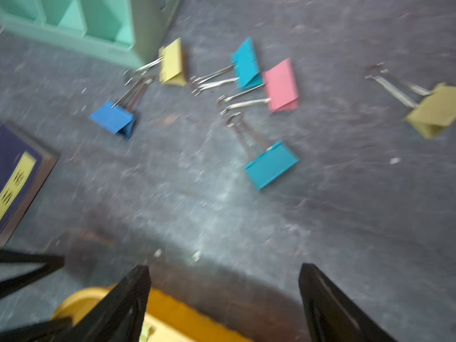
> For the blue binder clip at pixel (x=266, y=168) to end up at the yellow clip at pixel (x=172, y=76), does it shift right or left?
Left
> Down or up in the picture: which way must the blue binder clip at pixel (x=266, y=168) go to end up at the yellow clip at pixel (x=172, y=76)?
Up
